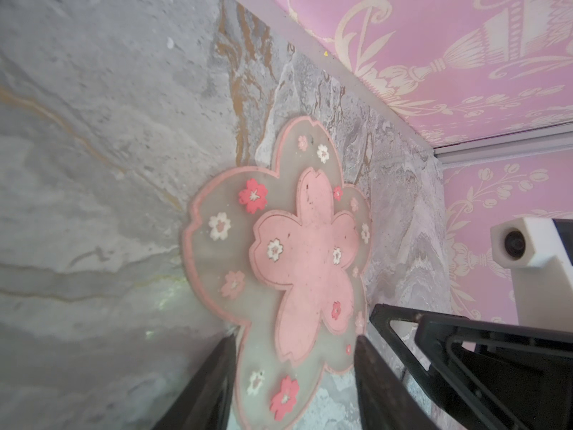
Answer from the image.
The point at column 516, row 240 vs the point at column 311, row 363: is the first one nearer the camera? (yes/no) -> No.
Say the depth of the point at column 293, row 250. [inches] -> 5.1
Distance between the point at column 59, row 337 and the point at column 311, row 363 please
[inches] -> 4.5
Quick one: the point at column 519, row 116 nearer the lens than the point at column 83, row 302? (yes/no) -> No.
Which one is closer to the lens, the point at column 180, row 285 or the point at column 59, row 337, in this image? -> point at column 59, row 337
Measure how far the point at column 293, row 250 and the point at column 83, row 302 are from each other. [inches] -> 3.4
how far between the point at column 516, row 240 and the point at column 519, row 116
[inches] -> 11.8
